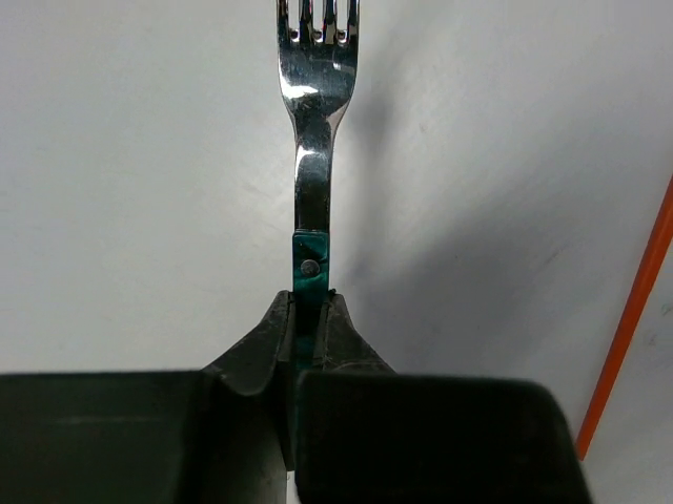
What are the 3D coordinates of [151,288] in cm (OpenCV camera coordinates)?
(-9.6, 1.8, 22.4)

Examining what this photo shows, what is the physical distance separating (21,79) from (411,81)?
0.202m

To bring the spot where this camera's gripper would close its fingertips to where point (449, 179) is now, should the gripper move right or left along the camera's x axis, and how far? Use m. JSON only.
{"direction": "right", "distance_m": 0.059}

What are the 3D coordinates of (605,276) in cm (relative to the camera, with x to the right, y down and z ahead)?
(12.1, 0.9, 17.9)

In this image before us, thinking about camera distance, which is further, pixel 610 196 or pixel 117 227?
pixel 117 227

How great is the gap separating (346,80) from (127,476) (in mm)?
117

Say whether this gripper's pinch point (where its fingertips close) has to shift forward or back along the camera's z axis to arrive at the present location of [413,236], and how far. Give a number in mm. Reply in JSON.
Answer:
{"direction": "forward", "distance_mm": 42}

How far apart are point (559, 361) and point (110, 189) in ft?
0.788

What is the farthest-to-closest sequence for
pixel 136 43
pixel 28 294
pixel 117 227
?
pixel 28 294, pixel 117 227, pixel 136 43

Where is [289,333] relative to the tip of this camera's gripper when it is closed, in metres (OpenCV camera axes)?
(-0.004, 0.002, -0.047)

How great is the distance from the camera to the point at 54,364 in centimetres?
24.8

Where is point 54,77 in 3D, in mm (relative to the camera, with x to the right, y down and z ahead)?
(-142, -93, 212)

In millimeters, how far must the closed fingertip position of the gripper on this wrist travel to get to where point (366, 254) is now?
57

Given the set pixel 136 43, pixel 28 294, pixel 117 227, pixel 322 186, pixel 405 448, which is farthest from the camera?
pixel 28 294

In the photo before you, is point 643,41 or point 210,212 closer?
point 643,41

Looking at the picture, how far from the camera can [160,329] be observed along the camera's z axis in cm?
22.9

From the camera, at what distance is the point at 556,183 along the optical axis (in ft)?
0.576

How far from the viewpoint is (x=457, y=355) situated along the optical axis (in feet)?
0.652

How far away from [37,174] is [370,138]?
0.602ft

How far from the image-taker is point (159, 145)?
208 mm

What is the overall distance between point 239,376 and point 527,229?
153 millimetres

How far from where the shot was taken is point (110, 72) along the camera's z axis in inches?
8.08

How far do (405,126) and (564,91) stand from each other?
0.066m

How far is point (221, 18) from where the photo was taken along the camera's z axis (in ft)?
0.622

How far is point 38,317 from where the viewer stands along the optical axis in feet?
0.800

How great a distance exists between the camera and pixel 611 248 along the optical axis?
17.6cm

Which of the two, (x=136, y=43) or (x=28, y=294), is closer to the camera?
(x=136, y=43)
